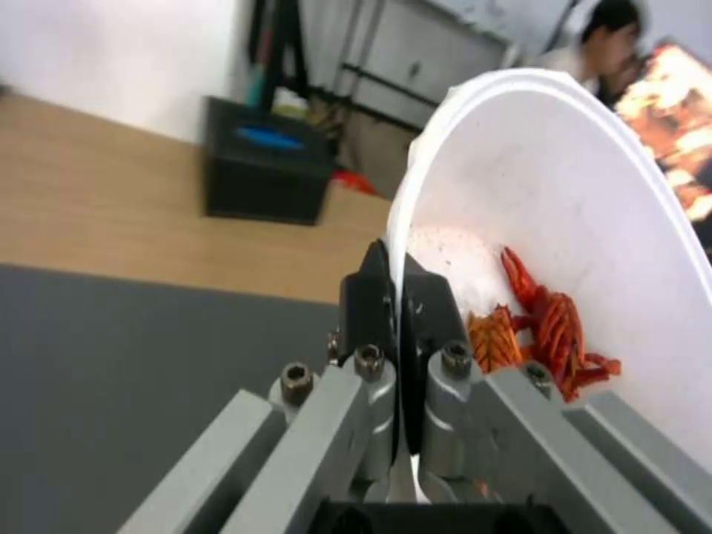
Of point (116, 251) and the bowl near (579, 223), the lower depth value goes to the bowl near (579, 223).
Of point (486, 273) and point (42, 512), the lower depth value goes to point (486, 273).
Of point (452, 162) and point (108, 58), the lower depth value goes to point (452, 162).
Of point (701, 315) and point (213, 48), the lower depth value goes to point (701, 315).
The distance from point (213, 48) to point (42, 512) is 52 cm.
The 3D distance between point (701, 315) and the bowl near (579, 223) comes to 7 cm.
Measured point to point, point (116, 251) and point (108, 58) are 26 cm apart.
